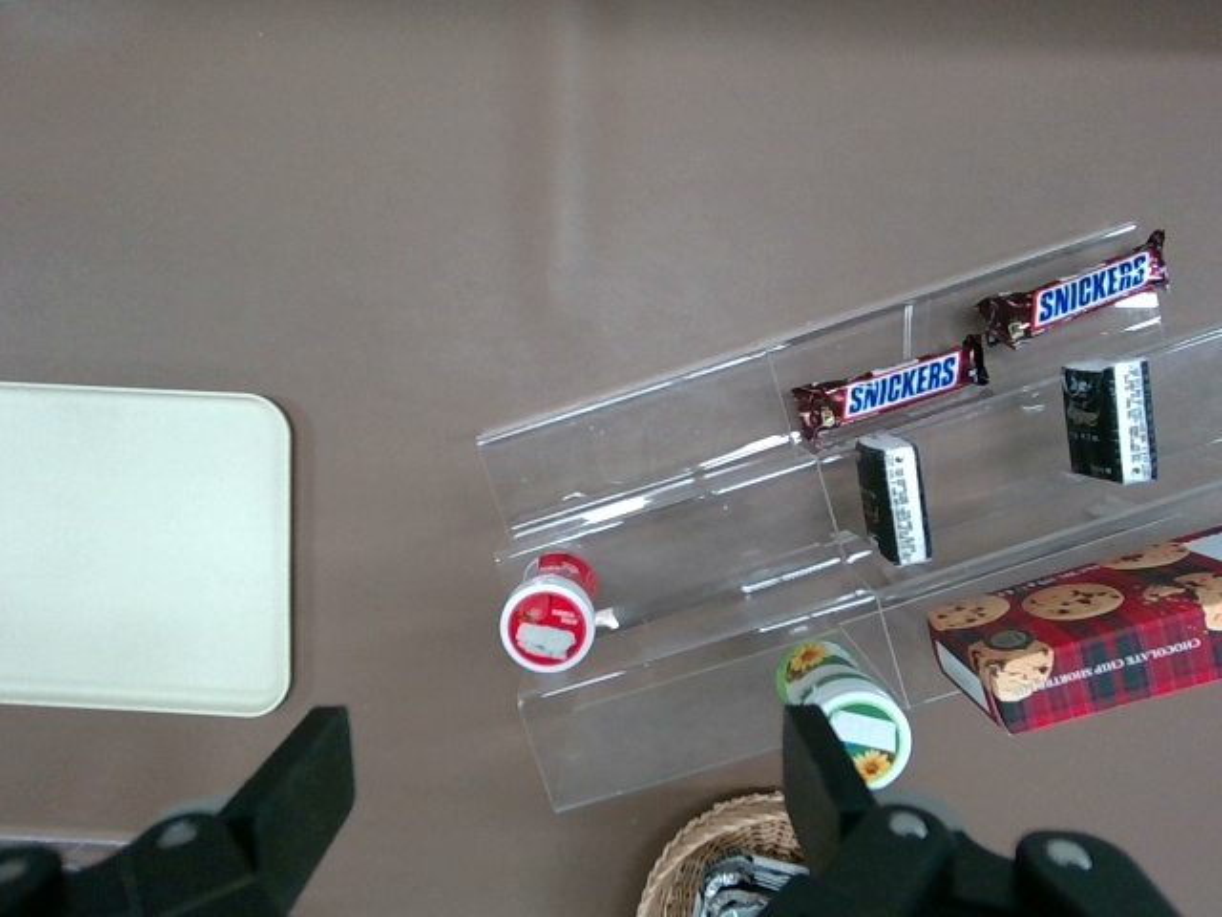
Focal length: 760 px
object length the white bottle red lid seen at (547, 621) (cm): 7
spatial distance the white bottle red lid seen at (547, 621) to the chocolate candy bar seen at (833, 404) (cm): 23
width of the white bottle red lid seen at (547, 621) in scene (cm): 5
